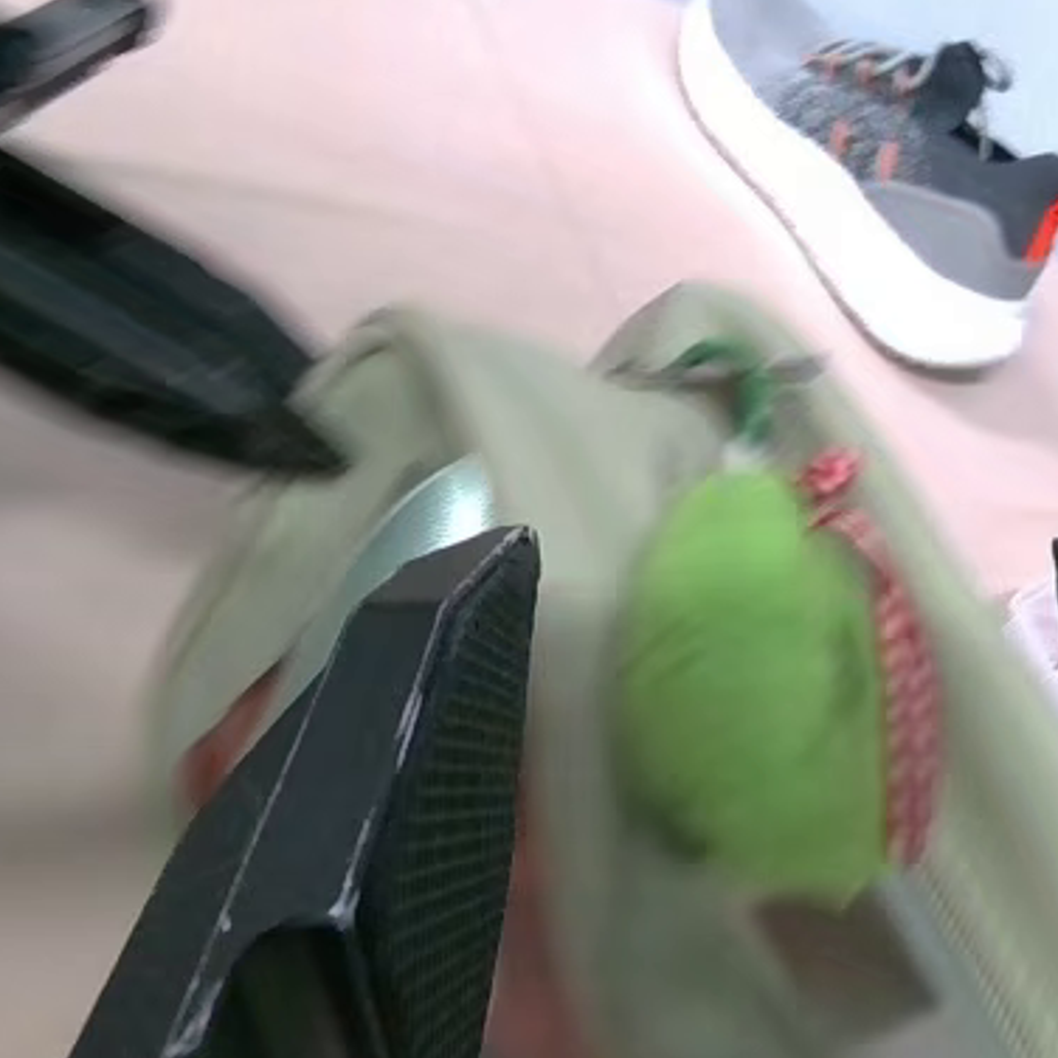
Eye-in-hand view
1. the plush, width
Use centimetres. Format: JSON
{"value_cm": 4.0}
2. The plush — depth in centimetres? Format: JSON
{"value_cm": 13.1}
